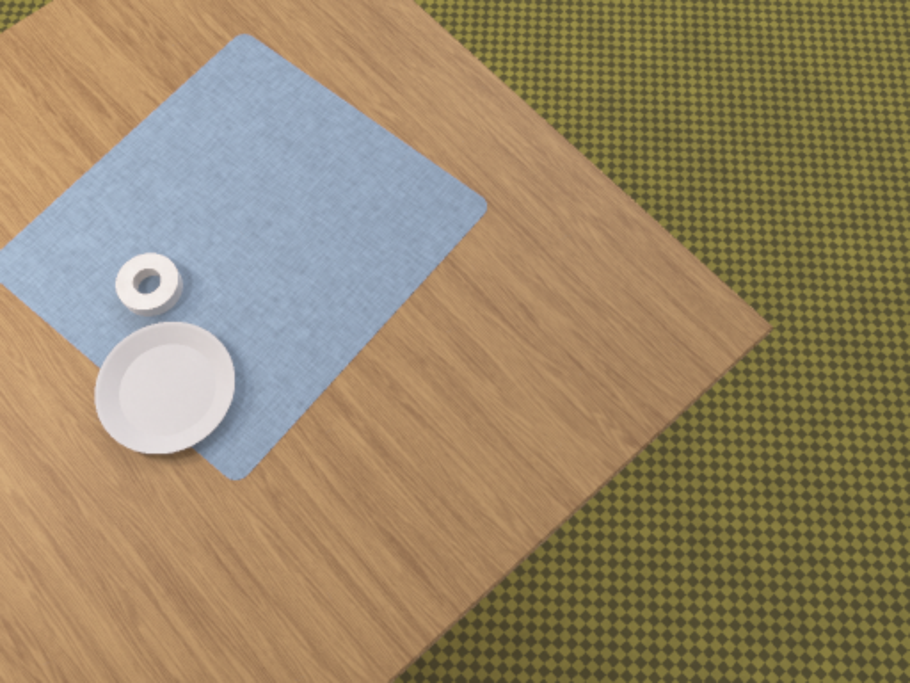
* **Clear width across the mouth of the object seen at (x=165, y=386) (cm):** 14.5
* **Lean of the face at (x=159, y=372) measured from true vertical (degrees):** 90
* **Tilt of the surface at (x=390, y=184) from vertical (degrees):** 90
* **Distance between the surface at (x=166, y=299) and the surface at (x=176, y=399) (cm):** 11.3
